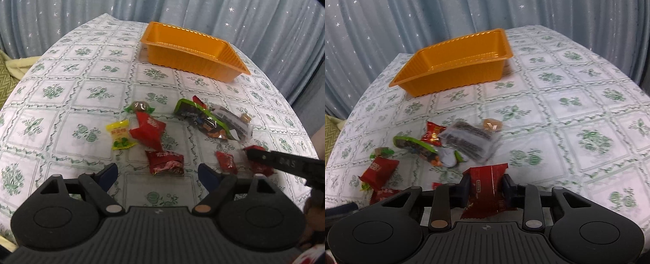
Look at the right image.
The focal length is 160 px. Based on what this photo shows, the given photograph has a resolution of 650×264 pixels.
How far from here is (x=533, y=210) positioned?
0.213 feet

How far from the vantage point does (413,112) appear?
318 mm

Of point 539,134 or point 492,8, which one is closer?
point 539,134

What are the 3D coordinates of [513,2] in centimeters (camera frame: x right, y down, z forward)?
(12.8, -64.2, 59.8)

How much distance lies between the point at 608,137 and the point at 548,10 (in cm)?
84.2

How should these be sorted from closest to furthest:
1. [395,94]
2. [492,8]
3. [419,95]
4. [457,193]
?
[457,193], [419,95], [395,94], [492,8]

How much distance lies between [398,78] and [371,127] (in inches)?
5.35

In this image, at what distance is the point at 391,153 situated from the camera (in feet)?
0.801

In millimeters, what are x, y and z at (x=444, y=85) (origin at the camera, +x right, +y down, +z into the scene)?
(-93, -101, 328)

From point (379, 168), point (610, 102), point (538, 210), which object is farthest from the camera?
point (610, 102)

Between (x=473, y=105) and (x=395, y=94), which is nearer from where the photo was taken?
(x=473, y=105)

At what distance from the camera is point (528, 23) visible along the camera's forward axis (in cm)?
66.7

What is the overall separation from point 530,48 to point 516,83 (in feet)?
0.690

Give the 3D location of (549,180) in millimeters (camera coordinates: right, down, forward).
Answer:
(69, 53, 164)

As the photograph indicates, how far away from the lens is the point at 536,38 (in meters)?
0.483

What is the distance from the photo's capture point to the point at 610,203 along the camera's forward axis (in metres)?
0.123

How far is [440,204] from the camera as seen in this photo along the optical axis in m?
0.070

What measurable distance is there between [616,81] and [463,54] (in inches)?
16.27

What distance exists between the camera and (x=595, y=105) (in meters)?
0.223

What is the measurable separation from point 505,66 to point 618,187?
33.7 cm

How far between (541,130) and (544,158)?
45 millimetres

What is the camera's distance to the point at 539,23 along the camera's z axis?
0.667m

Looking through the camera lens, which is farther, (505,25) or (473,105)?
(505,25)
